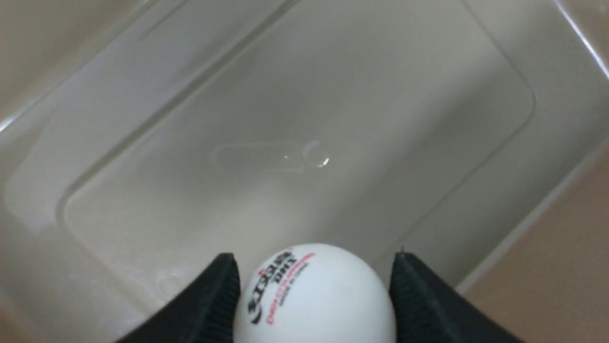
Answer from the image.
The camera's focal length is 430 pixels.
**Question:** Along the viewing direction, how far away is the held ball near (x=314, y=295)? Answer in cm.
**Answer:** around 8.9 centimetres

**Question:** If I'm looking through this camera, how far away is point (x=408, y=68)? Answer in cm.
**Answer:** around 17.0 centimetres

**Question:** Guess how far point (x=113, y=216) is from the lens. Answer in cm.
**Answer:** around 15.3 centimetres

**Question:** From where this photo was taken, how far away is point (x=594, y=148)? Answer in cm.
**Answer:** around 18.4 centimetres

